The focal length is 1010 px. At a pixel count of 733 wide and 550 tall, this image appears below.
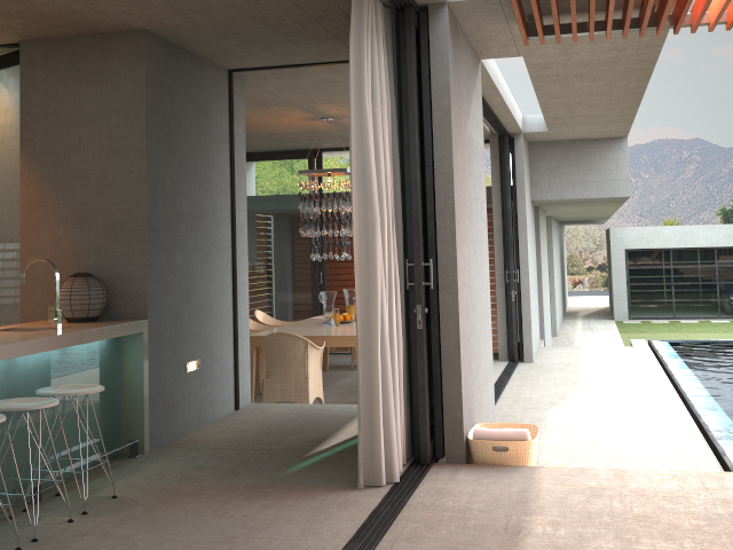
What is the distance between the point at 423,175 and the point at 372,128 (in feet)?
2.81

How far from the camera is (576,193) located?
15869 mm

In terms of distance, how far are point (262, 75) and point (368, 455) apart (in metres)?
4.32

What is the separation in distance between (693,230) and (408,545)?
27553 millimetres

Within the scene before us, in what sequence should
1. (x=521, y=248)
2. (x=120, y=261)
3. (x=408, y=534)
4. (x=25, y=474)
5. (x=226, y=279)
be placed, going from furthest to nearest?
(x=521, y=248) → (x=226, y=279) → (x=120, y=261) → (x=25, y=474) → (x=408, y=534)

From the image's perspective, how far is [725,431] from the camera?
30.4 feet

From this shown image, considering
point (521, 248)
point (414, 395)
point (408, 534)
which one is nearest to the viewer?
point (408, 534)

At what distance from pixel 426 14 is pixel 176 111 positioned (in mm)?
2146

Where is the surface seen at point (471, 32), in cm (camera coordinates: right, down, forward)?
(79, -182, 754)

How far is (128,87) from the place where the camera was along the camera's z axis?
277 inches

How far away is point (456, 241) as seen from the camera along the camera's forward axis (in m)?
6.58

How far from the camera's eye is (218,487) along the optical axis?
235 inches

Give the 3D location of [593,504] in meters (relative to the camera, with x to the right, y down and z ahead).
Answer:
(1.19, 1.19, 5.57)

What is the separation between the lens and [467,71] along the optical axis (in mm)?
7643

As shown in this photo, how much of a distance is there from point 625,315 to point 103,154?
1021 inches

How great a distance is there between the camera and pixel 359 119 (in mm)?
5910

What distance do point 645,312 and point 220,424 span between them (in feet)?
81.7

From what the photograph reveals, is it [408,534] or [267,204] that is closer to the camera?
[408,534]

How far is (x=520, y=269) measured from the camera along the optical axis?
48.1ft

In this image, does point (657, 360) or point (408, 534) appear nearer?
point (408, 534)

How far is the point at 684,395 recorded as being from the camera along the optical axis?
1135 centimetres

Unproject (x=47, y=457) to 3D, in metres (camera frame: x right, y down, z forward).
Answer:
(-1.72, 0.98, 5.50)
